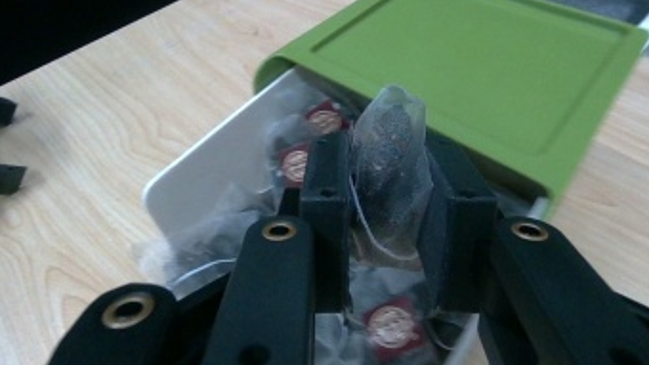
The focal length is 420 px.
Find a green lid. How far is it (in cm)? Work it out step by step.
Position in the image: (516, 64)
Edge pixels: (335, 16), (602, 115)
Span in the image = √((602 − 335)² + (115 − 16)²) = 285 px
Actual span ≈ 13.5 cm
Distance = focal length × actual span / span in the image = 420 × 13.5 / 285 = 19.9 cm
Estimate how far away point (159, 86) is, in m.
0.405
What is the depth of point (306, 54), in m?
0.201
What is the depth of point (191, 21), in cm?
48.6
